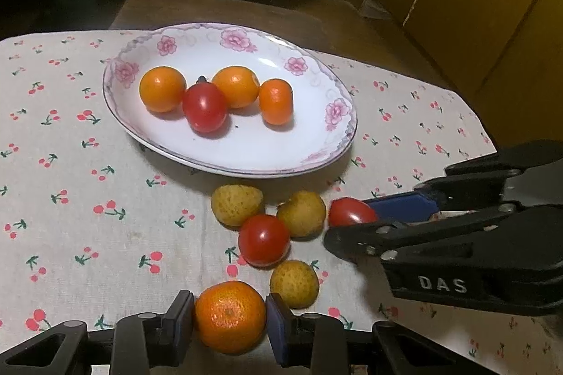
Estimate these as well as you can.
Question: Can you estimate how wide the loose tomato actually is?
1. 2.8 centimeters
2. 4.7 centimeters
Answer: 1.

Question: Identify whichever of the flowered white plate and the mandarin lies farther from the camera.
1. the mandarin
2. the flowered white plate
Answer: 2.

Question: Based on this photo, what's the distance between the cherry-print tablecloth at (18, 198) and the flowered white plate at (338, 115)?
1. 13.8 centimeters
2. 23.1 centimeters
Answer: 2.

